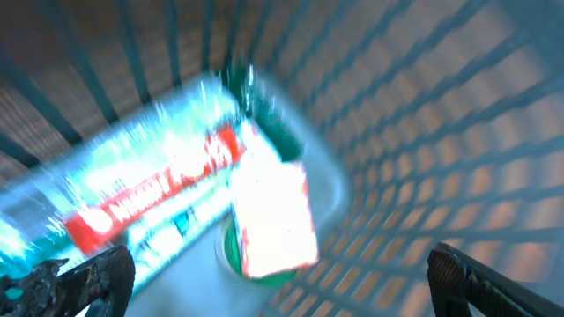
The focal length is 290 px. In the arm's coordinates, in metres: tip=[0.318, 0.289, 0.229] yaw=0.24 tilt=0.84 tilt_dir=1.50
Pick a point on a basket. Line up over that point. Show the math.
Basket: pixel (421, 80)
Where the gripper would land: (213, 256)
Gap right in the image ~ 0.137 m
Gap up in the image ~ 0.137 m
Image right, in the arm's axes = (cos(yaw), sin(yaw)) = (cos(0.24), sin(0.24)) = (0.971, 0.238)
Image up, in the arm's axes = (-sin(yaw), cos(yaw)) = (-0.238, 0.971)
Move = gap right * image right + gap up * image up = 0.137 * (0.971, 0.238) + 0.137 * (-0.238, 0.971) = (0.100, 0.166) m
New position = tip + move = (0.318, 0.289) + (0.100, 0.166) = (0.418, 0.455) m
Length of the move = sqrt(0.100**2 + 0.166**2) = 0.194 m
Already lined up (within 0.02 m)? 0.194 >= 0.02, so no
